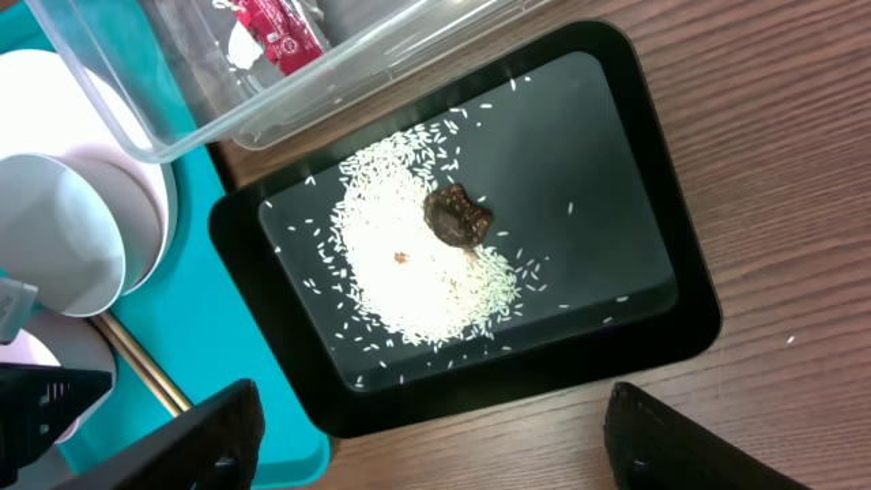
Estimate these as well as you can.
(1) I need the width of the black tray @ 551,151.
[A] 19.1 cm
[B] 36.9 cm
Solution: [A]
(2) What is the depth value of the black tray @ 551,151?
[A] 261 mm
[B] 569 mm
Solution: [A]
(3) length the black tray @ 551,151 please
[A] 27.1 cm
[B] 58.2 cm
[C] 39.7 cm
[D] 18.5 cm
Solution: [A]
